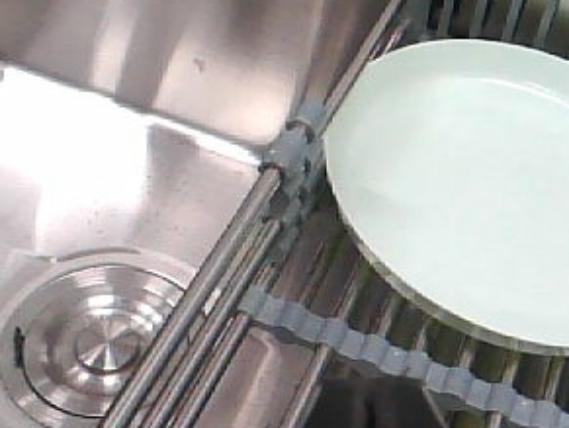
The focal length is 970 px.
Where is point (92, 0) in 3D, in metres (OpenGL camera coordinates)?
(-0.111, 0.124, -0.582)

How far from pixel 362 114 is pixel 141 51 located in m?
0.217

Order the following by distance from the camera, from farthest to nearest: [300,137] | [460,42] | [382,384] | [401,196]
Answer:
[460,42], [401,196], [300,137], [382,384]

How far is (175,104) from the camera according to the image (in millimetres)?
606

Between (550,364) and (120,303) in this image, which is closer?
(550,364)

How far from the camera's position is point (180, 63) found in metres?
0.585

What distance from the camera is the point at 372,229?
0.387 m

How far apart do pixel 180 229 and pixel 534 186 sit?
0.217m

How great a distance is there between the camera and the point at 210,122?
60.3 centimetres

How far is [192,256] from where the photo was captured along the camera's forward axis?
0.547 m

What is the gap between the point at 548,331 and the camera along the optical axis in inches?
14.32

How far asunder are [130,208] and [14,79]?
0.134 meters

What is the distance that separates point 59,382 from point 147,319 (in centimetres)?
5.3

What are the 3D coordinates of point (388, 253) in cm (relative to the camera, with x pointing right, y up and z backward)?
(4.1, -1.6, -38.3)

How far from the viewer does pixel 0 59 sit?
25.33 inches

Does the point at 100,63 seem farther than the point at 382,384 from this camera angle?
Yes

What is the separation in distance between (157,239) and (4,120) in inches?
5.36

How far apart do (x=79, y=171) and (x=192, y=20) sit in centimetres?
11.2

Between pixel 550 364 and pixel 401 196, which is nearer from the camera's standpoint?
pixel 550 364

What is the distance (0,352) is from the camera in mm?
504

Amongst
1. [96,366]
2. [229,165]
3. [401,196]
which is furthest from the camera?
[229,165]

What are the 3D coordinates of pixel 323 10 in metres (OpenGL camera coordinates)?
(0.021, 0.108, -0.517)

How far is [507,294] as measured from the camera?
0.378 m
